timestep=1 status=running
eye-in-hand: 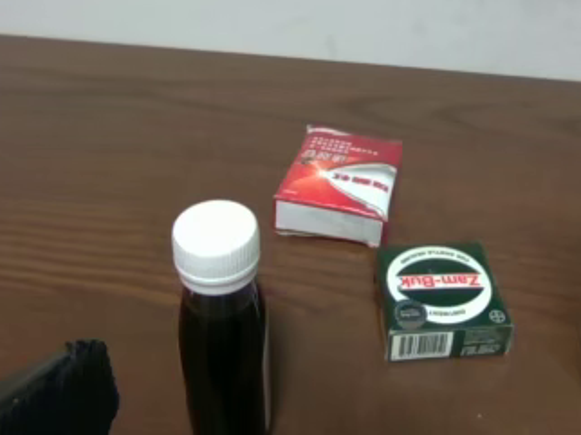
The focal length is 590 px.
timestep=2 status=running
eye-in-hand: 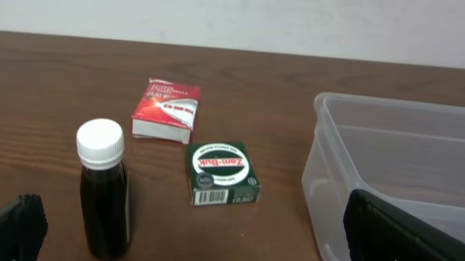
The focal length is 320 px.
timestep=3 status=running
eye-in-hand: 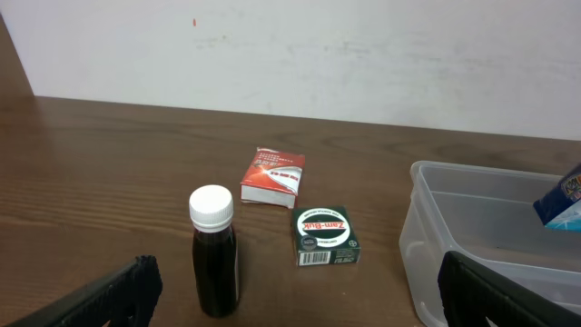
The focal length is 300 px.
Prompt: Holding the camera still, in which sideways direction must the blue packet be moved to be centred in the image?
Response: left

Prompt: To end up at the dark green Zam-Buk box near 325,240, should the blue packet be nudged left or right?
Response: left

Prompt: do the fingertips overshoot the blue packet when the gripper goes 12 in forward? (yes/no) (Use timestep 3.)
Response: yes

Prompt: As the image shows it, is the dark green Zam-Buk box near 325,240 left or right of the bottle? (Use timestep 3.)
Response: right

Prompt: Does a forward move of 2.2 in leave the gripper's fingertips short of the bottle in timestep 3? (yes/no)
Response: yes

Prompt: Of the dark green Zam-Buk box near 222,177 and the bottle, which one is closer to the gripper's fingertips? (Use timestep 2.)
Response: the bottle

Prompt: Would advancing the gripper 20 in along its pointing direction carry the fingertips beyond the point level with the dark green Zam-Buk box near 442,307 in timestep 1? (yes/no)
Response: yes

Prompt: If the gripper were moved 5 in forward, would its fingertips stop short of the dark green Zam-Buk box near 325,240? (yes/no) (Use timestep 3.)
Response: yes

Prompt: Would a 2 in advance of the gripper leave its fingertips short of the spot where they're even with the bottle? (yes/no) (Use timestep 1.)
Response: yes

